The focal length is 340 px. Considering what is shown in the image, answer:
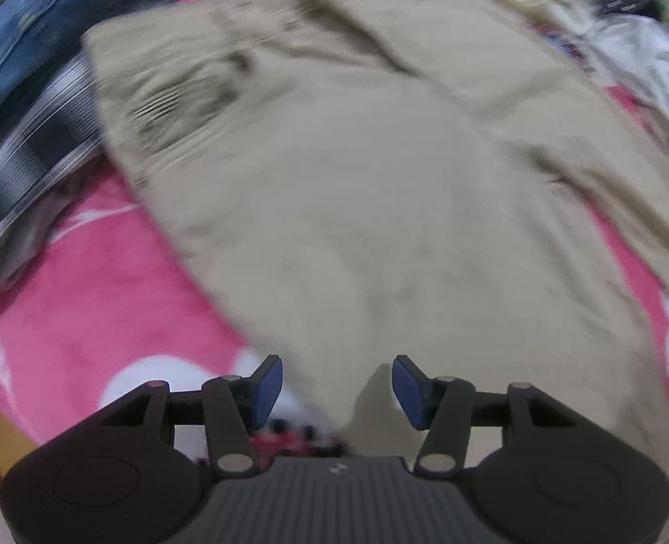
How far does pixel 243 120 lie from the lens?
0.642 ft

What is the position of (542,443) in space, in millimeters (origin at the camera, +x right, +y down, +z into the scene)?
(46, 37, 59)

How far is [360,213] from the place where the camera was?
192 millimetres

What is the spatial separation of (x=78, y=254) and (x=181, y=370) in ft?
0.334

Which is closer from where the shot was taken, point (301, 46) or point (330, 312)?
point (330, 312)

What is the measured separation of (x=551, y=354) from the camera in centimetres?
18.3

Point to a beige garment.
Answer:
(357, 175)

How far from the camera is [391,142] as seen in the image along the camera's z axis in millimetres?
214

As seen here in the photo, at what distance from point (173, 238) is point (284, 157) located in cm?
7.9

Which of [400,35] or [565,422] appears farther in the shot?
[400,35]

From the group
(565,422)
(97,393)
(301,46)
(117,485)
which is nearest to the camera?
(117,485)

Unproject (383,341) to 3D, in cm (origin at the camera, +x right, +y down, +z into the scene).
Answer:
(2.5, 3.5, 17.1)

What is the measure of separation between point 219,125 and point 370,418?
18.7 centimetres

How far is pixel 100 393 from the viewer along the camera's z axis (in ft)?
0.509

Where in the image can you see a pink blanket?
(104, 299)

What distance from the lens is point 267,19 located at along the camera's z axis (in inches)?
8.65

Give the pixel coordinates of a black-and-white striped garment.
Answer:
(35,152)

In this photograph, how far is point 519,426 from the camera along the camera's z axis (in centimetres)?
6.8

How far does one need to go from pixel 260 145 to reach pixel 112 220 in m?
0.103

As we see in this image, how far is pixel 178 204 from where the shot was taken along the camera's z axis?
176mm
